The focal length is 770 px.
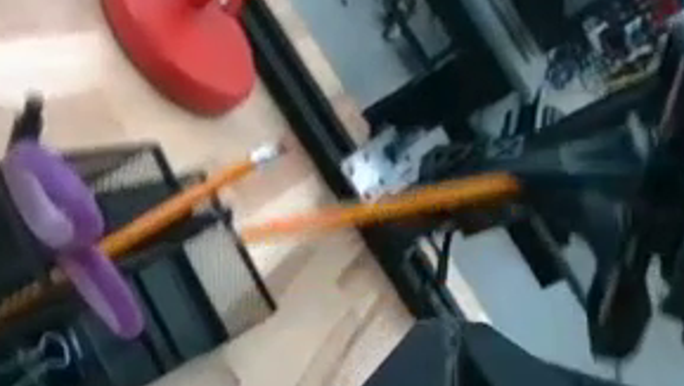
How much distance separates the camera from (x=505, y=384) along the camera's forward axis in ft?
0.267

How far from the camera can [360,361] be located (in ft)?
2.096

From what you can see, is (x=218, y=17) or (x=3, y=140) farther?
(x=218, y=17)

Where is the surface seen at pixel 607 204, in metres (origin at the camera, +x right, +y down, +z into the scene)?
(0.139, 0.006, 0.394)

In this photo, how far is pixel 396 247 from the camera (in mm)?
750

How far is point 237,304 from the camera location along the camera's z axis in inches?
21.05

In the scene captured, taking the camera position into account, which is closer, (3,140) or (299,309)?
(3,140)

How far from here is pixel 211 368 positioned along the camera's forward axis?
492 mm

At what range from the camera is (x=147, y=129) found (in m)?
0.553

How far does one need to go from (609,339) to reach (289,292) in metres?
0.270

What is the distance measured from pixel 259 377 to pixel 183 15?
11.40 inches

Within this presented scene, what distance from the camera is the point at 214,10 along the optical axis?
65.9cm

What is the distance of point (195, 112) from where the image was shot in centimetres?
61.5

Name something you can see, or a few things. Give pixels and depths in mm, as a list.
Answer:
- orange pencil [171, 211]: 365 mm

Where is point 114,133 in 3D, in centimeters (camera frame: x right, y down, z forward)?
(-15.0, -3.9, 52.2)

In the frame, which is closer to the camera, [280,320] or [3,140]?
[3,140]

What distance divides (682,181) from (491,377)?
1.073ft

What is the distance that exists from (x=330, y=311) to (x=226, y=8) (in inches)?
10.03
